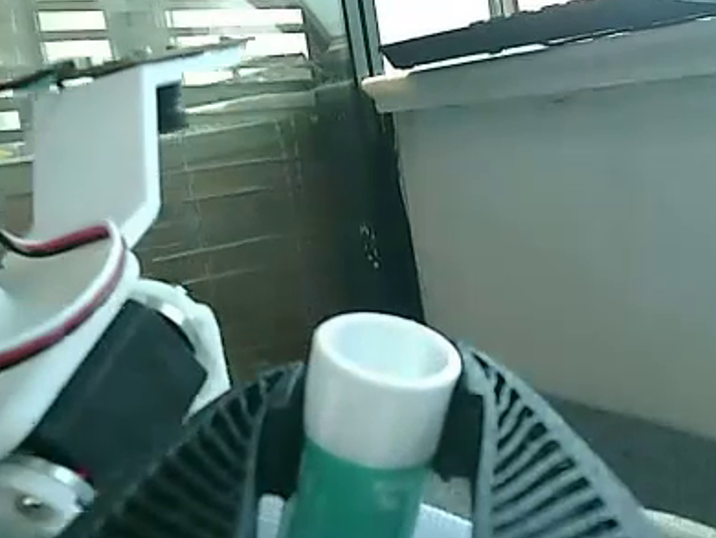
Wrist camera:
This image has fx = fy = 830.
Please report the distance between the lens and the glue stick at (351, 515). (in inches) 4.8
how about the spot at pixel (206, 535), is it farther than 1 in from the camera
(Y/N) Y.
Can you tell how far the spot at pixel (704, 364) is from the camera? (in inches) 20.8
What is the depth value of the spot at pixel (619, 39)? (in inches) 18.6
